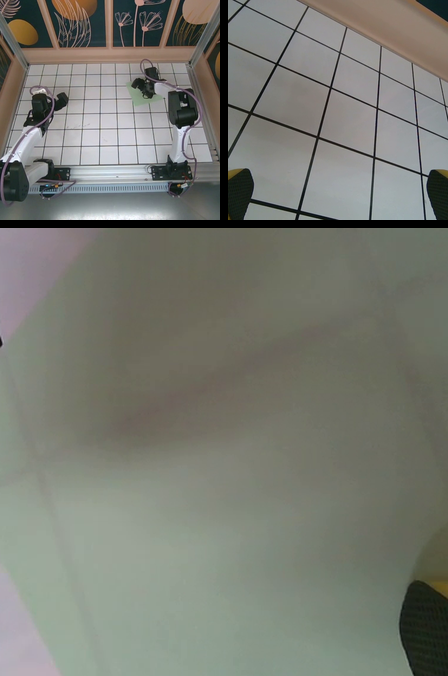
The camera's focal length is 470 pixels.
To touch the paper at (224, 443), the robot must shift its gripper 6mm to the right, 22mm up and 28mm forward.
